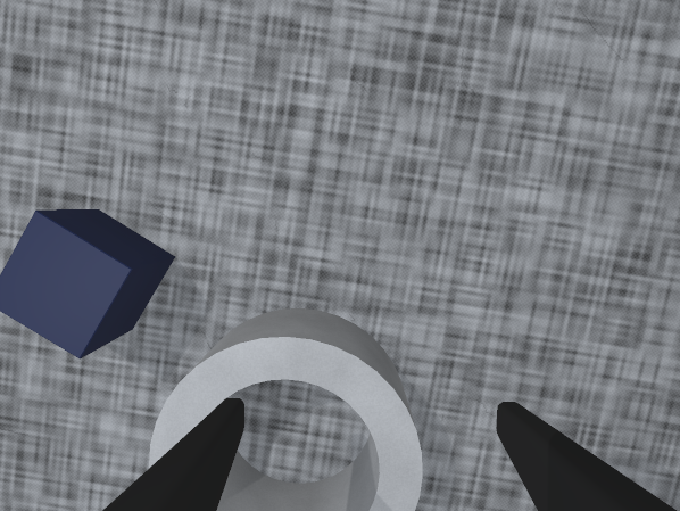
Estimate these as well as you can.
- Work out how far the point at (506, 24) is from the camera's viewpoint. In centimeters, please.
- 19.9 cm
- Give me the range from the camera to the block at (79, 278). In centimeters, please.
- 17.1 cm
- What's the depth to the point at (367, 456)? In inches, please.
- 8.2 in
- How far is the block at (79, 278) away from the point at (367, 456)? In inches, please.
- 6.0 in
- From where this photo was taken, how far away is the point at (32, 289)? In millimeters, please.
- 172 mm
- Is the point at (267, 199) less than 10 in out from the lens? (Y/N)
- Y
